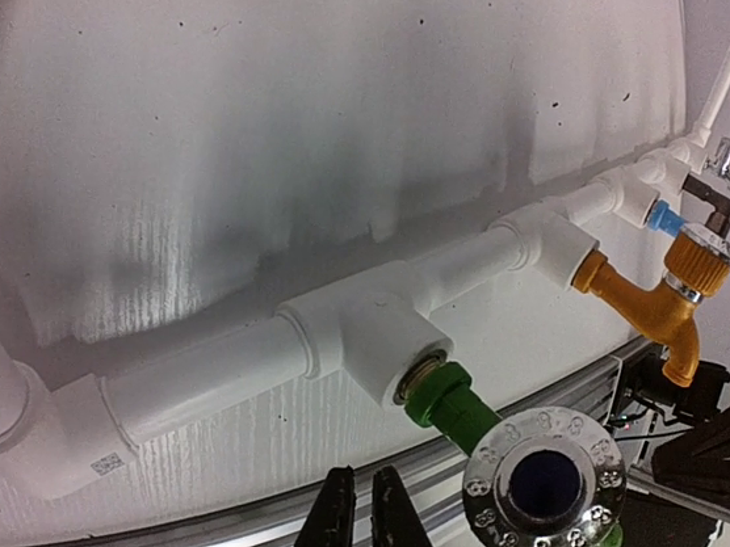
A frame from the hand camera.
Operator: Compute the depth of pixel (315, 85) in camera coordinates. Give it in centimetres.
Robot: 17.8
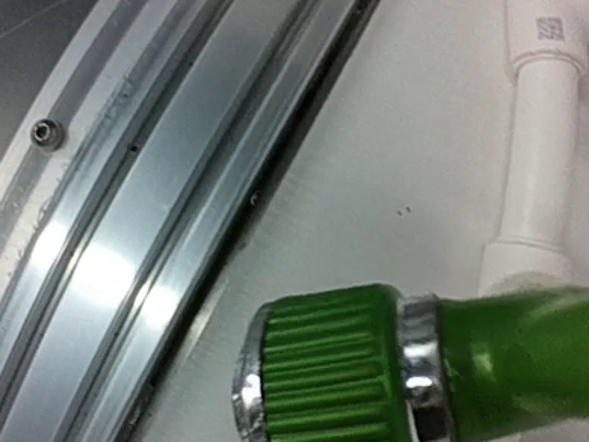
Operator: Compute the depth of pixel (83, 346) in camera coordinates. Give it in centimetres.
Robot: 17.0
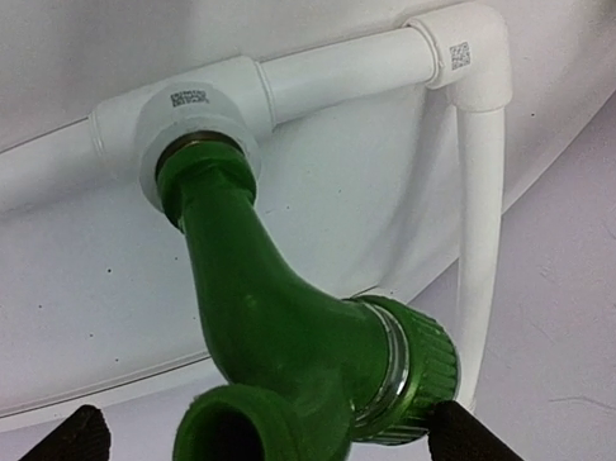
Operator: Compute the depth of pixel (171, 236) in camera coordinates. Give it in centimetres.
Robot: 25.9
